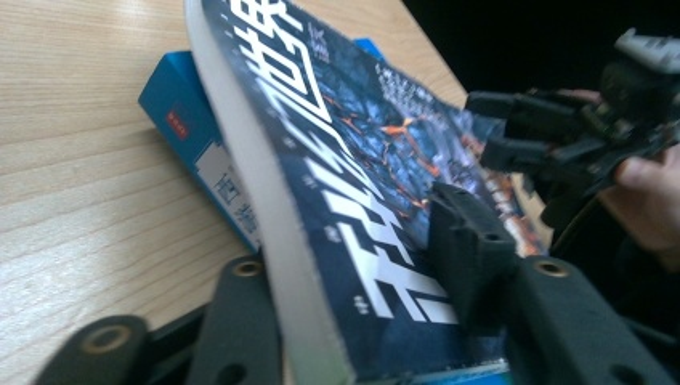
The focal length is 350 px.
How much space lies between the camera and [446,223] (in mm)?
91

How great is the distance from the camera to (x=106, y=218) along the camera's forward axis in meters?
0.128

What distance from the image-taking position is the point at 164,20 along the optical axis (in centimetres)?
19.1

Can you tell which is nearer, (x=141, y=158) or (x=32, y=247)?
(x=32, y=247)

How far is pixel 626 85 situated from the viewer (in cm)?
24.2

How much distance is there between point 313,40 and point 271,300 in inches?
6.09

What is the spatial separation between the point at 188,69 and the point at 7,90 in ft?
0.226

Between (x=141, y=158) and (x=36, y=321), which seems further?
(x=141, y=158)

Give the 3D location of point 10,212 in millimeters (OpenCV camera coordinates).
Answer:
(-106, 6, 111)

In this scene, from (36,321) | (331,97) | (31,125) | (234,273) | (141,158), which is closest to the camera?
(234,273)

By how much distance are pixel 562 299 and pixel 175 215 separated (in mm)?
138

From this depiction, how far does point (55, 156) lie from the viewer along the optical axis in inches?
4.96

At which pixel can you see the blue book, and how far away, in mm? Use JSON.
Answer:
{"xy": [180, 103], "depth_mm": 127}

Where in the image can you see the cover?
(361, 161)

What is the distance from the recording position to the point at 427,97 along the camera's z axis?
0.249 metres

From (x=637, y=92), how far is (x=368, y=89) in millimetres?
189

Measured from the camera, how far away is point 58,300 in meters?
0.108

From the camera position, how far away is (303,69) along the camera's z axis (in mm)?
166

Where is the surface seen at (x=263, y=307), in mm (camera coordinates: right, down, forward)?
(-14, 21, 64)
